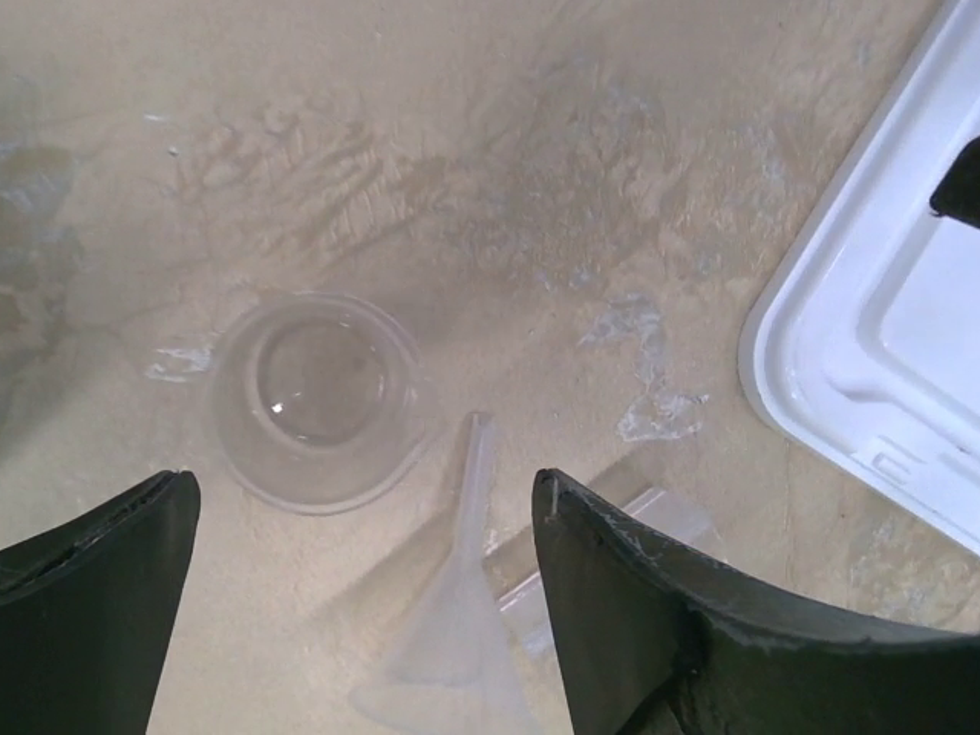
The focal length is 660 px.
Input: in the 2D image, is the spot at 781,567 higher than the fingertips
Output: no
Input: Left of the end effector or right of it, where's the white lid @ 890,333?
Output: right
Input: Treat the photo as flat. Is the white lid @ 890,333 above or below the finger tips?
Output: above
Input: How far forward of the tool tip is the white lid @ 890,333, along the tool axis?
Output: 3.5 inches
